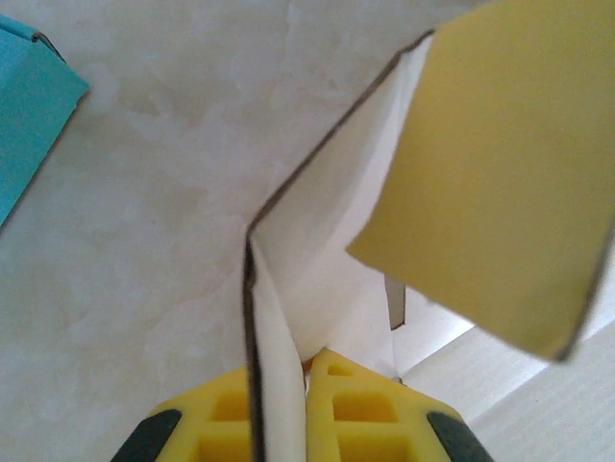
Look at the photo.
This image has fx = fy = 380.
spatial distance the teal sheet located at (29, 125) to the surface at (95, 74) - 0.04 meters
Euclidean distance the surface at (159, 410) to the surface at (197, 129) - 0.13 meters
real distance the surface at (51, 264) to the surface at (279, 38) - 0.14 meters
camera range to the teal sheet located at (29, 125) - 0.15 meters
camera-to-surface at (170, 72) distance - 0.17 meters
the surface at (322, 120) z distance from camera - 0.17 meters
